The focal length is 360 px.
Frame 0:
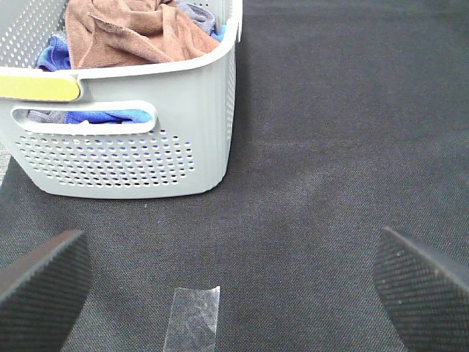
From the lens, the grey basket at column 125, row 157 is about thirty-six centimetres away.
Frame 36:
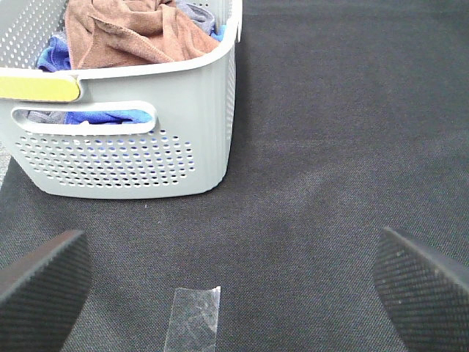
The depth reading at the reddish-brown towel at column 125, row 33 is forty-three centimetres.
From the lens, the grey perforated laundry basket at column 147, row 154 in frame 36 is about thirty-six centimetres away.
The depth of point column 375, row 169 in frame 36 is forty-five centimetres.
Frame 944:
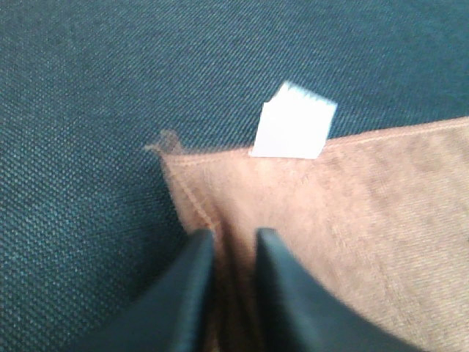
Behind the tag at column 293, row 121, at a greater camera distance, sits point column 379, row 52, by four centimetres.
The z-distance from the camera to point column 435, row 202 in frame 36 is forty-two centimetres.
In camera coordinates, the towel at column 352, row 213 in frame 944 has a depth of fifteen centimetres.
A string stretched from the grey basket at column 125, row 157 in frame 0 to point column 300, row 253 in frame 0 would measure twenty-one centimetres.
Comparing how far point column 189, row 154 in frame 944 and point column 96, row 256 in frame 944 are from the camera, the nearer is point column 96, row 256 in frame 944.
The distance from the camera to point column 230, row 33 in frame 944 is twenty-one centimetres.
